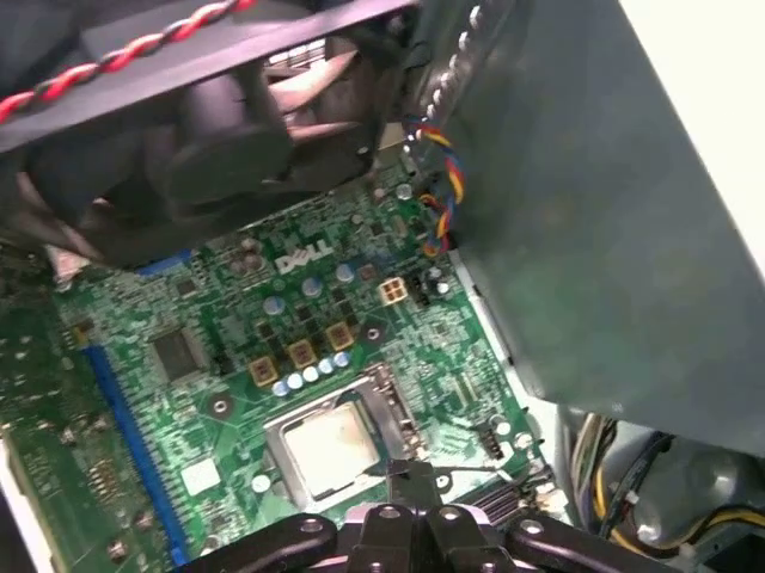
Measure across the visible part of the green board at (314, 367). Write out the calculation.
Actual size: about 17.9 cm
Endpoints: (25, 472), (473, 311)
Apparent size = sqrt((473 - 25)^2 + (472 - 311)^2) = 476 px
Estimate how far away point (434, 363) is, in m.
0.224
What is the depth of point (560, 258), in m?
0.156
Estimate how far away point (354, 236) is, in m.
0.226
